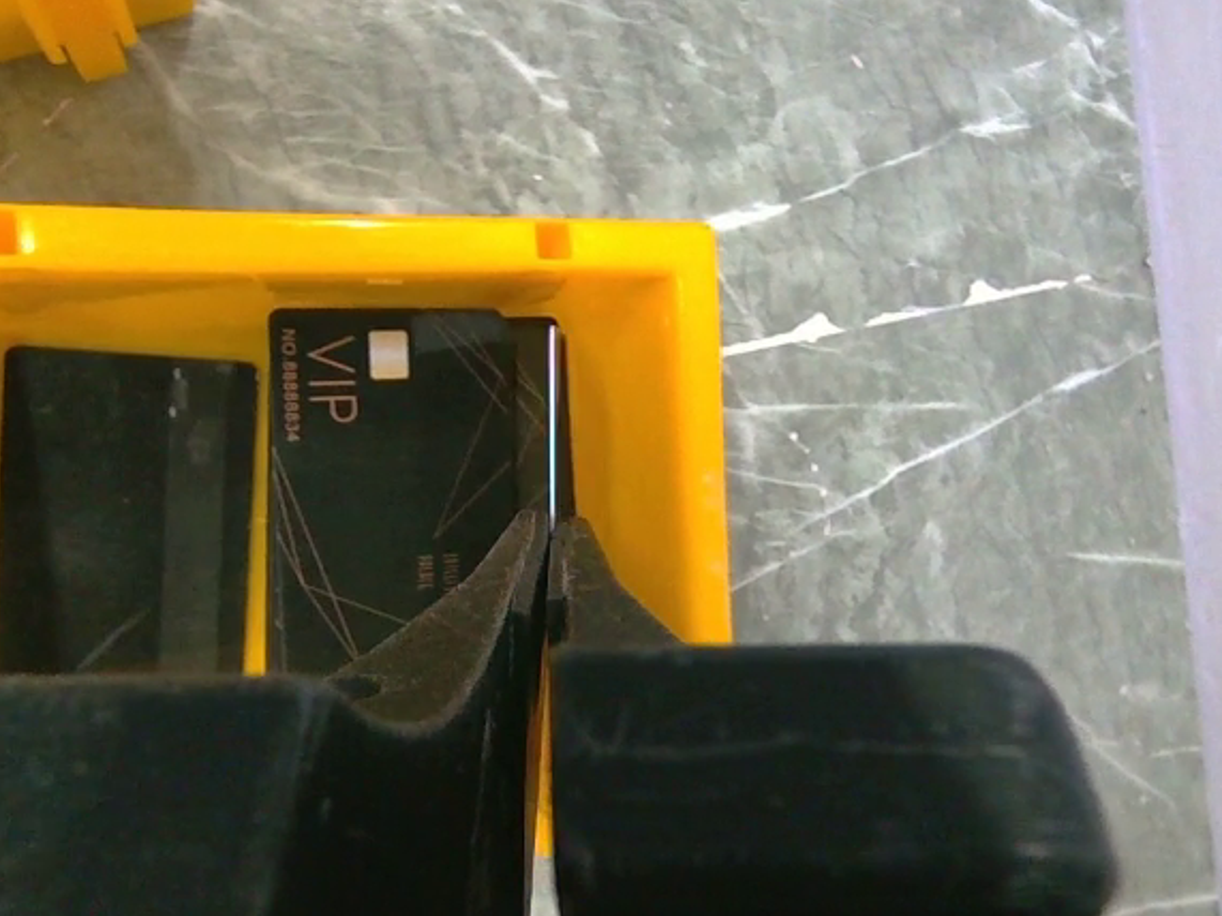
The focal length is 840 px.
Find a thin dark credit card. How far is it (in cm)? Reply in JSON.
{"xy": [390, 403], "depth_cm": 19.4}
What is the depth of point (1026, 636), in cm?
31.2
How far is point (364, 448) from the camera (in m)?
0.193
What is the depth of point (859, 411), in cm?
27.9
